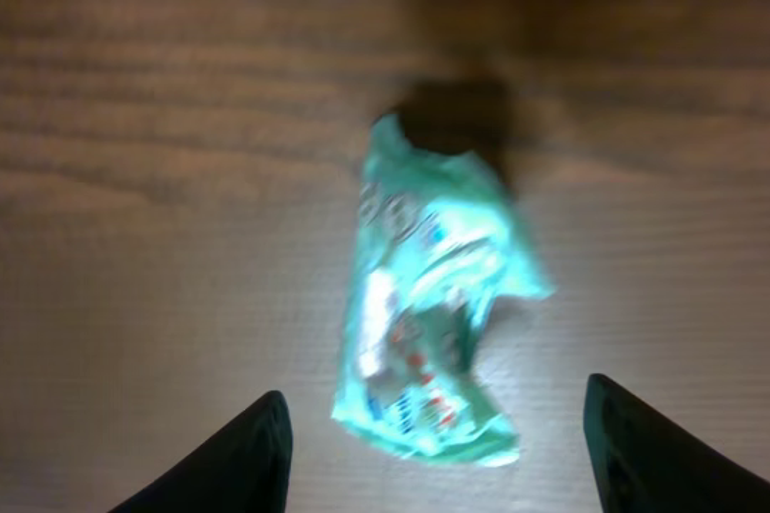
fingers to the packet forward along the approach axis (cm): 5.1
